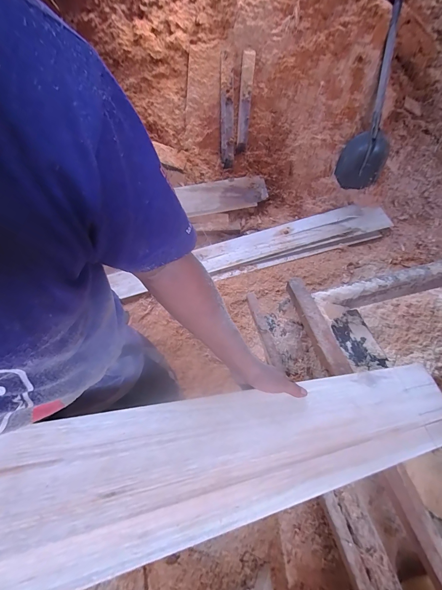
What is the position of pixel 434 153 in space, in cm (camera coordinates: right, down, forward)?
(132.4, -87.9, 176.9)

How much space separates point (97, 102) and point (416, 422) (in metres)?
0.756

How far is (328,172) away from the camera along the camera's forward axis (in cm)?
172.0

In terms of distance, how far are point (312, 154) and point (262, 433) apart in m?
1.667

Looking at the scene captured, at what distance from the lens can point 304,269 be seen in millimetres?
1515

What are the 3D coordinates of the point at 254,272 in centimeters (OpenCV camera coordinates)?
(17.7, -11.7, 150.7)

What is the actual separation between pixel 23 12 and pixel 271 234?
1547mm

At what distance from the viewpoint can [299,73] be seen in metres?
1.613

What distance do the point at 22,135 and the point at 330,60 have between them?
1.999 metres

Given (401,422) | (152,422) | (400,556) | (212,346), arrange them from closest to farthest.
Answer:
(152,422) → (212,346) → (401,422) → (400,556)

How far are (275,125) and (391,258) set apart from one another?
1.020 meters

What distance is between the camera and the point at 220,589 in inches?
33.59

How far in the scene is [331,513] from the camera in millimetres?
613

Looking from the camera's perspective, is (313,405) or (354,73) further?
(354,73)

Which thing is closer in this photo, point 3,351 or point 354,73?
point 3,351

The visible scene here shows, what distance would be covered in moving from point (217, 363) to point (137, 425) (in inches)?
36.08

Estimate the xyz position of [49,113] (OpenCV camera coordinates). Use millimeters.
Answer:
(-84, -89, 140)

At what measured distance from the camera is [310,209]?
168.5 centimetres

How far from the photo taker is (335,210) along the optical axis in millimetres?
1668

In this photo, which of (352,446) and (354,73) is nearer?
(352,446)

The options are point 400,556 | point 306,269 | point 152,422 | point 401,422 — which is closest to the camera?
point 152,422

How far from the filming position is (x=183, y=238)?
28.9cm

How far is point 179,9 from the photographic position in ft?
5.426
